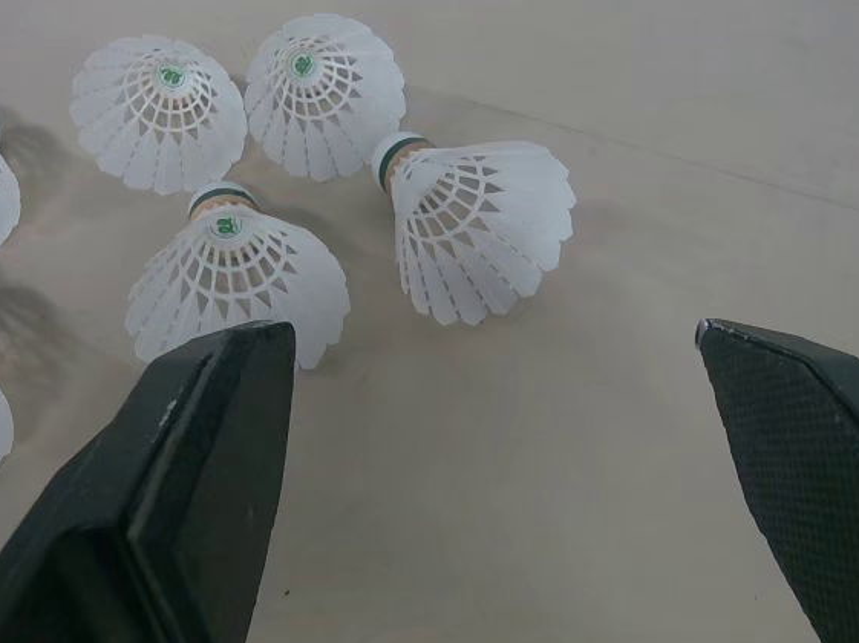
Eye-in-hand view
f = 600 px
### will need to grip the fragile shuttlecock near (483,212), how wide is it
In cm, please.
I'd estimate 5.6 cm.

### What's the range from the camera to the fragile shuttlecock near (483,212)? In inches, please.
It's roughly 7.7 in from the lens.

